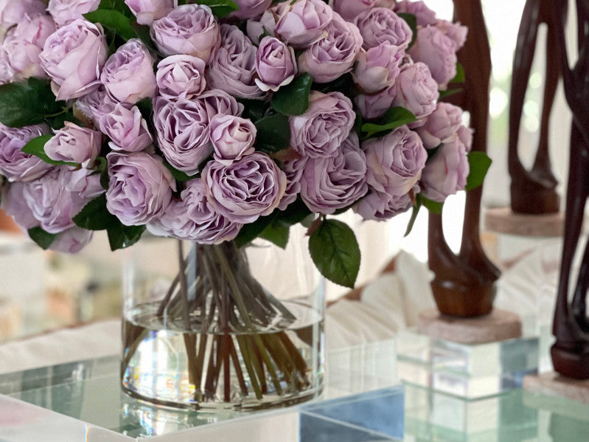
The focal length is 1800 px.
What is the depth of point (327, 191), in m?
1.372
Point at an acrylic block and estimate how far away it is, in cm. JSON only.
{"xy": [166, 437], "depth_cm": 136.9}
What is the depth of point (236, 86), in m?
1.350
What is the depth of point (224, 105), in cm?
134.5
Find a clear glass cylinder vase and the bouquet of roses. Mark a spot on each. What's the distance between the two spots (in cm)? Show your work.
Clear glass cylinder vase: at (222, 324), depth: about 143.9 cm
Bouquet of roses: at (212, 87), depth: about 136.2 cm
Difference across the image: about 18.8 cm
Depth difference = 143.9 - 136.2 = 7.7 cm
Distance = sqrt(difference across the image^2 + depth difference^2) = sqrt(18.8^2 + 7.7^2) = 20.3 cm
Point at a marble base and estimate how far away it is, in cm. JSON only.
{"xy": [470, 327], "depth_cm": 170.6}
